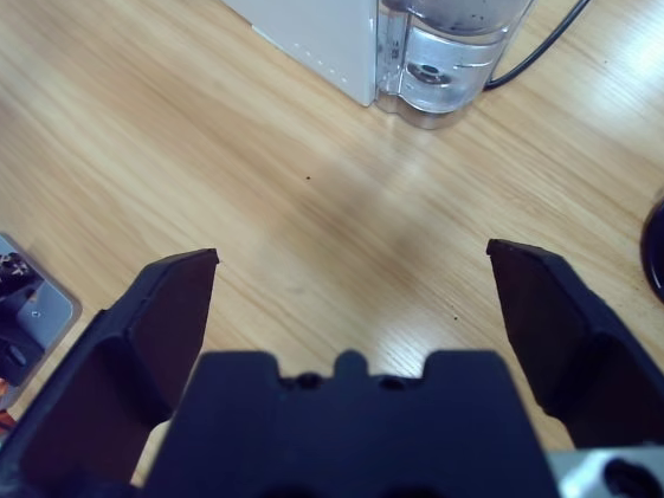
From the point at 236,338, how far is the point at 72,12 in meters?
0.34

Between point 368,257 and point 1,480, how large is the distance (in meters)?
0.24

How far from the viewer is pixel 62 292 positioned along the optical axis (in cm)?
29.1

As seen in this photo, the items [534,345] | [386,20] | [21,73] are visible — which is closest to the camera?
[534,345]

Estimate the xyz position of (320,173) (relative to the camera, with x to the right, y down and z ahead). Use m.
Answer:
(-0.009, -0.061, 0.290)

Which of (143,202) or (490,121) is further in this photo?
(143,202)

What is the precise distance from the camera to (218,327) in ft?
0.92

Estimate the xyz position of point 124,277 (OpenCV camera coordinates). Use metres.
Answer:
(-0.168, 0.023, 0.294)

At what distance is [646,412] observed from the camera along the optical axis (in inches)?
2.27

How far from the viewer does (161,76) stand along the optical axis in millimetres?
319

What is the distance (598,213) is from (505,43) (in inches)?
5.82

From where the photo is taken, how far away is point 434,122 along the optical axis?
0.28 metres

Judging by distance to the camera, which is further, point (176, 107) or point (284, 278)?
point (176, 107)

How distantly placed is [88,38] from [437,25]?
320mm

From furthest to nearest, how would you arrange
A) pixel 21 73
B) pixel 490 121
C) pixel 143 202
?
pixel 21 73, pixel 143 202, pixel 490 121

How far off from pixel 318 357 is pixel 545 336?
7.99 inches

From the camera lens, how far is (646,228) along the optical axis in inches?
9.97

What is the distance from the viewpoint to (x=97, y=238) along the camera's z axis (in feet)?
0.99

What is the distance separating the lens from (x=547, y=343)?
0.08 m

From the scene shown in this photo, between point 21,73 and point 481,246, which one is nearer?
point 481,246

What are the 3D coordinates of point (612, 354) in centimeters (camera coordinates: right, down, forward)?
(5.7, 2.1, 6.7)

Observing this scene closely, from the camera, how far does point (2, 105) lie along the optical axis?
33.2 cm

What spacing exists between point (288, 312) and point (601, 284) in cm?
23.9
